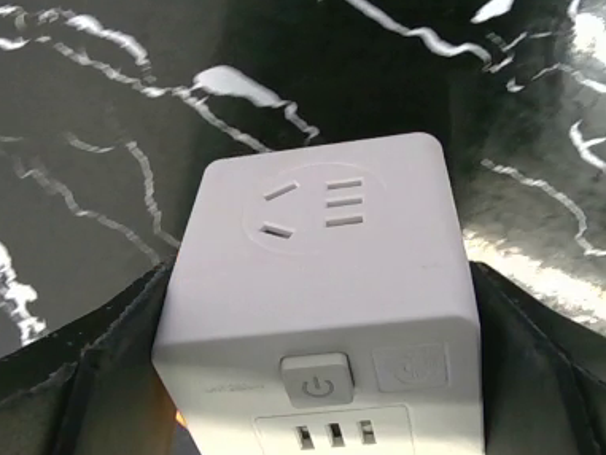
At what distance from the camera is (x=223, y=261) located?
0.122m

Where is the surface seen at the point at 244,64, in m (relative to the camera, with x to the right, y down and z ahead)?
(-0.017, -0.047, 0.179)

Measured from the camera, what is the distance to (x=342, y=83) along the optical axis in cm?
17.4

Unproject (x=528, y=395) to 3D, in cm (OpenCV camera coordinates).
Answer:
(3.6, 2.7, 10.0)

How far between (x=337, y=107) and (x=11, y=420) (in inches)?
5.10

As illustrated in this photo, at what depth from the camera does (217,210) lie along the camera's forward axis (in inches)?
5.31

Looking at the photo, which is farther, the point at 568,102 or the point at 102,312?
the point at 568,102

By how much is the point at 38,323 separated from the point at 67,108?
0.095 m

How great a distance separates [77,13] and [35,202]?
71mm

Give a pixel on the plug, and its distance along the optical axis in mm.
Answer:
(317, 245), 120 mm

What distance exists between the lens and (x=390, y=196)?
128 millimetres

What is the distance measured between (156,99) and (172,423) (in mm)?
101

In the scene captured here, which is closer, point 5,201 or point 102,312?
point 102,312

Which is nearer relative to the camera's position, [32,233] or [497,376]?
[497,376]

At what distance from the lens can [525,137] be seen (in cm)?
16.8

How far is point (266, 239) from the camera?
0.124 m

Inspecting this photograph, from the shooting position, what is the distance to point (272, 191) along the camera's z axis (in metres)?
0.136

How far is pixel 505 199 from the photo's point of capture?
178 millimetres
